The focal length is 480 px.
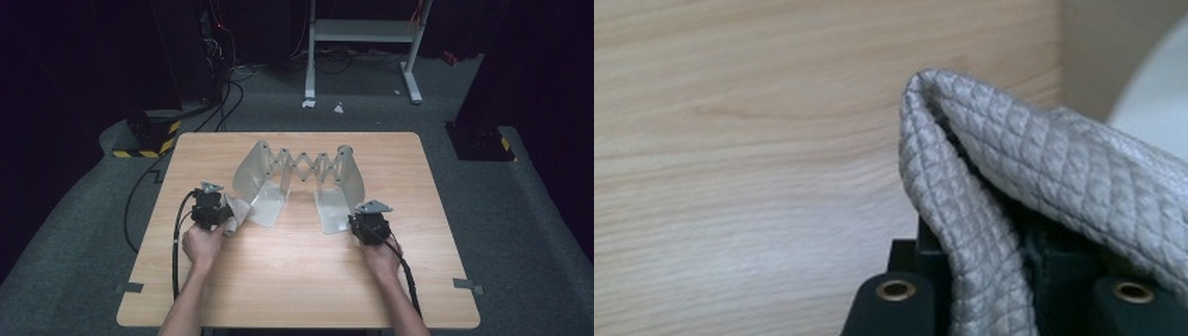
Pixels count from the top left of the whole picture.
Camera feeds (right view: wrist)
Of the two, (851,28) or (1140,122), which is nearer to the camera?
(1140,122)

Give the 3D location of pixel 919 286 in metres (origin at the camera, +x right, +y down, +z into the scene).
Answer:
(0.005, 0.019, 0.074)

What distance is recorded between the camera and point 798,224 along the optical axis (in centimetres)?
15.4

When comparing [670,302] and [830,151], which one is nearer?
[670,302]

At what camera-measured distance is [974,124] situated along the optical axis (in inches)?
3.39

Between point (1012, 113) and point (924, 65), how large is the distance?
103mm

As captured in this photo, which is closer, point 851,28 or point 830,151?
point 830,151

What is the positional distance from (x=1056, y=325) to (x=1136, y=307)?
1.5 centimetres

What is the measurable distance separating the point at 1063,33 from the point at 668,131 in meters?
0.151

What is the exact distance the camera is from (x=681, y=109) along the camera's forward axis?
0.577 ft

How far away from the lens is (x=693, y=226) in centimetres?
15.4

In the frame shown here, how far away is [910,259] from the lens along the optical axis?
0.089m

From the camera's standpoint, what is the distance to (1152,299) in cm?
6.7

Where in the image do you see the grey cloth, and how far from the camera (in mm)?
[1045, 188], 80 mm

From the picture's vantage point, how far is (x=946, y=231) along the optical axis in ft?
0.269

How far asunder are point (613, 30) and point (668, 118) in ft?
0.162

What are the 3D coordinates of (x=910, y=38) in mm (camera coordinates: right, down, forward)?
(8, -50, 190)

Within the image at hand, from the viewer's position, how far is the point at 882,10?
19.8 cm
